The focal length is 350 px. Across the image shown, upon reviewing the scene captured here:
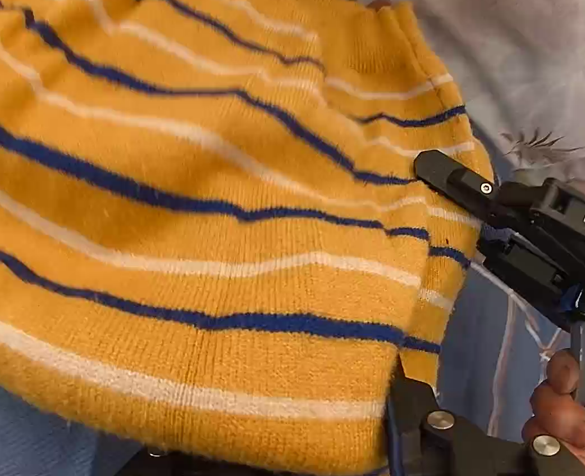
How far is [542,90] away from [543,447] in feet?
0.821

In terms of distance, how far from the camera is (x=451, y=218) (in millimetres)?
132

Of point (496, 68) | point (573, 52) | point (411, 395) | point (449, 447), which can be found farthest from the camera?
point (496, 68)

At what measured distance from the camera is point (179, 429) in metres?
0.065

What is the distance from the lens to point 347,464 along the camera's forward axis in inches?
2.80

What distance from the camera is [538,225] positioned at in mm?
94

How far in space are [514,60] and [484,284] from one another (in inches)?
6.58

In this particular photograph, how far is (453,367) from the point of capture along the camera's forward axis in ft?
0.587

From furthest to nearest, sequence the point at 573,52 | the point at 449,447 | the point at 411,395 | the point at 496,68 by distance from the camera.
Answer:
the point at 496,68, the point at 573,52, the point at 411,395, the point at 449,447

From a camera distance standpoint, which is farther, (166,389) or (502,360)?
(502,360)

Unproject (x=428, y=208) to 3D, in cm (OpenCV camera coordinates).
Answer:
(5.5, -1.3, 13.3)

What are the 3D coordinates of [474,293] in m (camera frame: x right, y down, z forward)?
(0.120, 0.036, 0.204)

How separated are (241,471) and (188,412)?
0.056 ft

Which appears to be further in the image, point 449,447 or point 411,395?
point 411,395

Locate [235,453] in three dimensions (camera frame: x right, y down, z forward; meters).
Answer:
(-0.015, 0.048, 0.066)

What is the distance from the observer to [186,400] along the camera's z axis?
0.068 m

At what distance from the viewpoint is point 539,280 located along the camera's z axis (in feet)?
0.456

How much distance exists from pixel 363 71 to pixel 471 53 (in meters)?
0.102

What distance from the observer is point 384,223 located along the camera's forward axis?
0.414ft

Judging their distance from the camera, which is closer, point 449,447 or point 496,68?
point 449,447

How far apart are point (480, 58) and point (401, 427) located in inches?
9.64

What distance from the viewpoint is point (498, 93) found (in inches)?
8.66

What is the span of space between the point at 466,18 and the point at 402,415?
235mm
